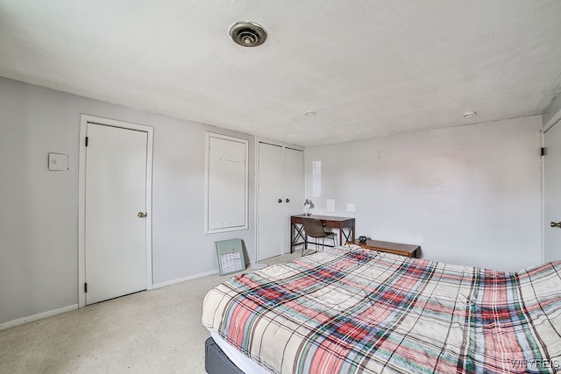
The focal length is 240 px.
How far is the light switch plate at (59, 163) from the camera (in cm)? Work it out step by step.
Opposite edges: (47, 161), (68, 161)
True size: about 20.4 cm
Apparent size = 68 - 47 = 21 px
Distance from the camera = focal length * true size / apparent size = 240 * 20.4 / 21 = 233.1 cm
